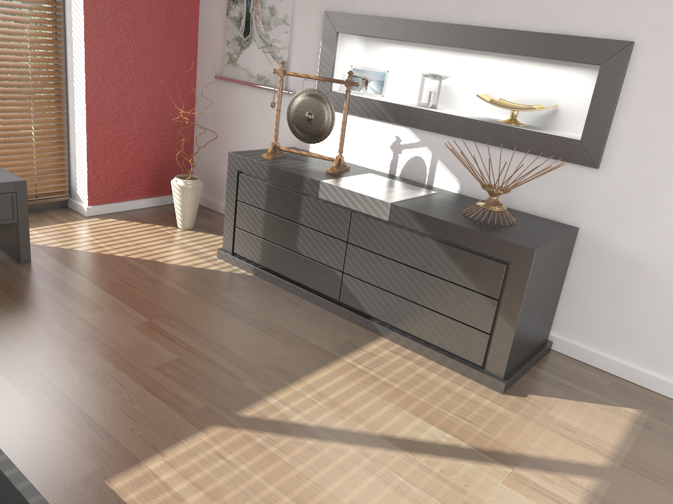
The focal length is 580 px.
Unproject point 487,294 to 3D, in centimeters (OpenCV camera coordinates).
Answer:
(59, 17, 229)

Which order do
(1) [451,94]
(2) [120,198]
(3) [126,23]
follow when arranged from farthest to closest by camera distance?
(2) [120,198] → (3) [126,23] → (1) [451,94]

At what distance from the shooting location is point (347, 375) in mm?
2303

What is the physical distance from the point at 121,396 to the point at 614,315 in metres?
2.03

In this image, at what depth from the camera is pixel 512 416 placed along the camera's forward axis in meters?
2.18

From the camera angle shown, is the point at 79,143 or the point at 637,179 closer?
the point at 637,179

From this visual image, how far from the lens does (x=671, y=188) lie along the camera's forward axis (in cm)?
231

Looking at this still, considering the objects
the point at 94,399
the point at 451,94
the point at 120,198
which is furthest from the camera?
the point at 120,198

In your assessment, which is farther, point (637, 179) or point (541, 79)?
point (541, 79)

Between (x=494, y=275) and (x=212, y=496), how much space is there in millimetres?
1290

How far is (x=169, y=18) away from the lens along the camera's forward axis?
3.69m

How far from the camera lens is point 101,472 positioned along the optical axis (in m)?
1.66

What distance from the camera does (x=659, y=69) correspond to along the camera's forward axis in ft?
7.42

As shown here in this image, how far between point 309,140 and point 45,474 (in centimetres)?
195

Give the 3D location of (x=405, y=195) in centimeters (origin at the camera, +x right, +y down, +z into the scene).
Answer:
(32, -26, 265)

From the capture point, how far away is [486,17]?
2.65 m

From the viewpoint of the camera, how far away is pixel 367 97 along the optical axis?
316 centimetres

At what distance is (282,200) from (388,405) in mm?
1208

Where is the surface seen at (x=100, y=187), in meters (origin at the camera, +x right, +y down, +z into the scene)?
(-1.49, -0.41, 3.69)

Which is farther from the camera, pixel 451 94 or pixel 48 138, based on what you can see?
pixel 48 138

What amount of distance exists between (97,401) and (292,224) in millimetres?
1278

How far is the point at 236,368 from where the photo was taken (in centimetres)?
225

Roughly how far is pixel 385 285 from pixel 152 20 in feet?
7.59
